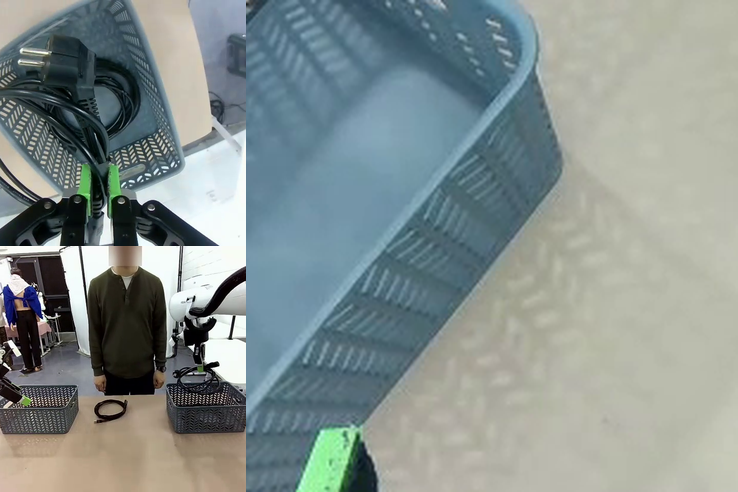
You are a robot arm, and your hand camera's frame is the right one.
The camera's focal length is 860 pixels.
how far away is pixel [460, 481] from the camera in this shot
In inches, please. 15.6 inches
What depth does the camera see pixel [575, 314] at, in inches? 15.7 inches
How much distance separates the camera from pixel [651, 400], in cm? 38.3 centimeters
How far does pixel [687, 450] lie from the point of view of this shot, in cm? 37.5 centimeters
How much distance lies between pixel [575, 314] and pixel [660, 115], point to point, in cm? 10.5 centimeters
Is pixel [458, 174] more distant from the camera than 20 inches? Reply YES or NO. NO
